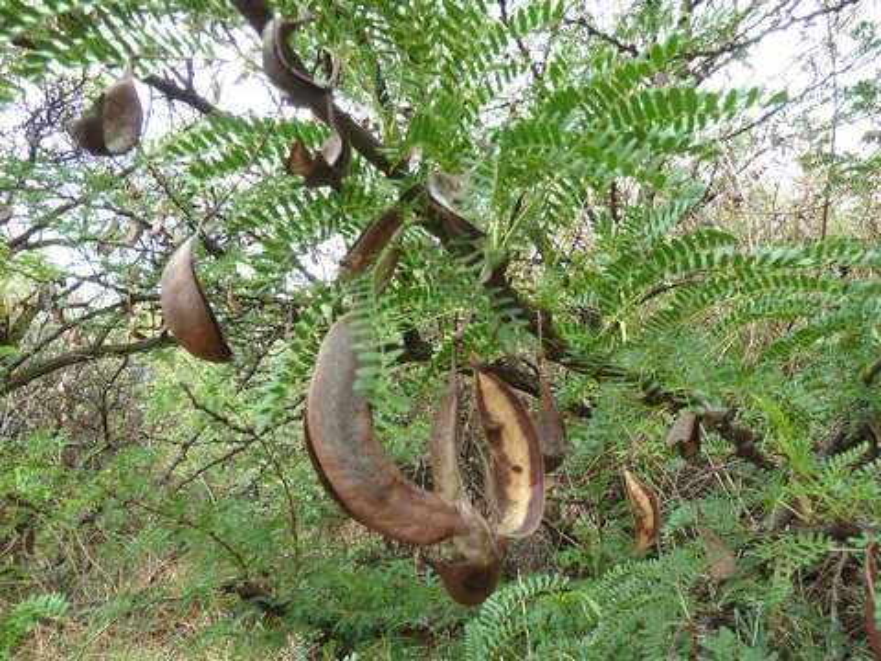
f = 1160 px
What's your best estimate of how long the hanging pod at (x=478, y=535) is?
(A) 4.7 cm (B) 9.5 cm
B
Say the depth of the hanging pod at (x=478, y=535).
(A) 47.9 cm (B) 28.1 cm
A
